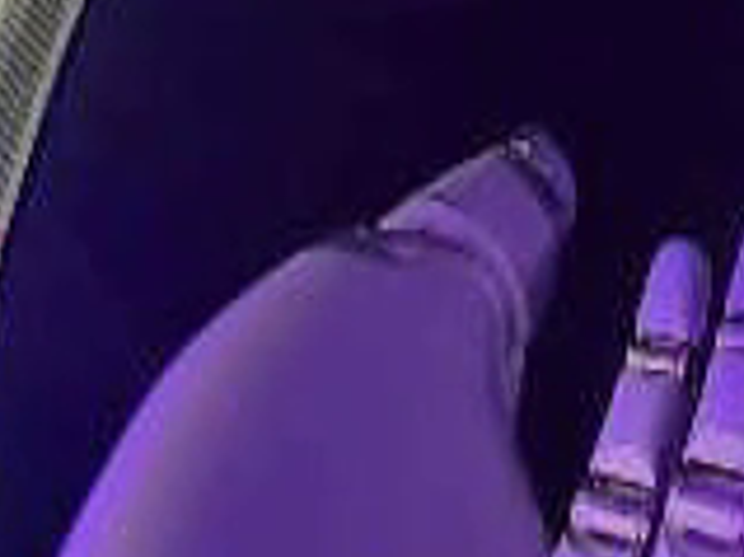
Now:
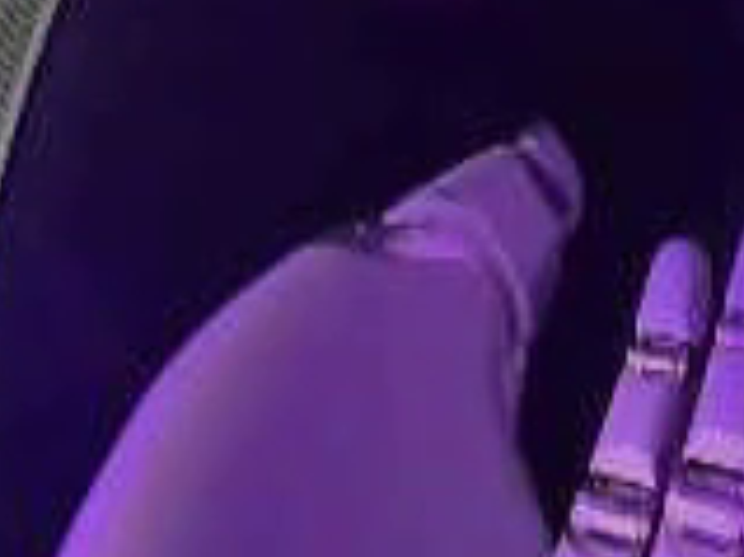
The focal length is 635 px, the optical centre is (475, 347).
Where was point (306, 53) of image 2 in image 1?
[336, 57]
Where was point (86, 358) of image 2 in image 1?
[109, 353]
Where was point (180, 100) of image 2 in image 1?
[207, 99]
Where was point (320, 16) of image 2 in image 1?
[350, 20]
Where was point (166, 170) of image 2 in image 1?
[192, 168]
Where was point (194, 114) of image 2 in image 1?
[221, 113]
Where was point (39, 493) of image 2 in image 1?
[59, 486]
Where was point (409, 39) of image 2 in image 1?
[440, 46]
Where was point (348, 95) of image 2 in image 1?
[378, 100]
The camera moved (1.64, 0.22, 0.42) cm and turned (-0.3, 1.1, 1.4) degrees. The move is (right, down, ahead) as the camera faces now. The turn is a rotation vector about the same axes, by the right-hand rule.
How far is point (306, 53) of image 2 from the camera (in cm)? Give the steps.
In image 1: (336, 57)
Lens distortion: too large to triangulate
Estimated depth ~ 83.0 cm
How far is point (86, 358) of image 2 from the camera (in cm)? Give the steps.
In image 1: (109, 353)
Lens distortion: too large to triangulate
Estimated depth ~ 83.3 cm
